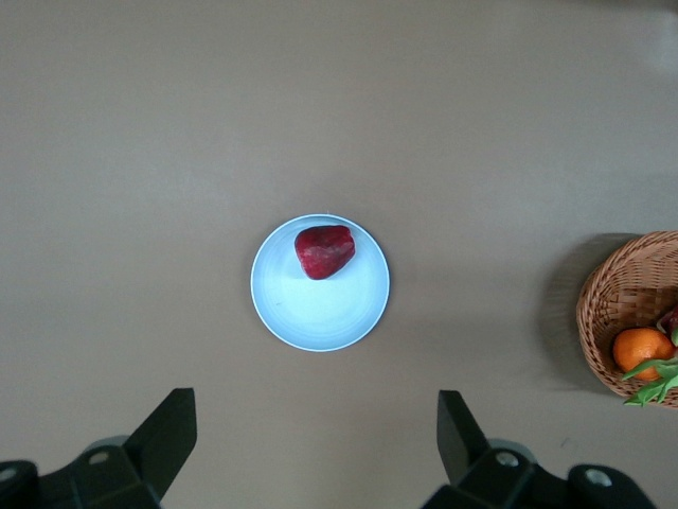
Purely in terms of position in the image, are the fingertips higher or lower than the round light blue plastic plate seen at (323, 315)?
lower

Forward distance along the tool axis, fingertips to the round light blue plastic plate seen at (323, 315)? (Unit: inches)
approximately 17.3 inches

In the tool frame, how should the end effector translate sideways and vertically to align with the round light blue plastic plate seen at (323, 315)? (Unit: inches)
0.7 inches to the left and 2.4 inches down

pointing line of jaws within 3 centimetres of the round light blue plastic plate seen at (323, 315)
no

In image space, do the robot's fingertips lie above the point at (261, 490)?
yes

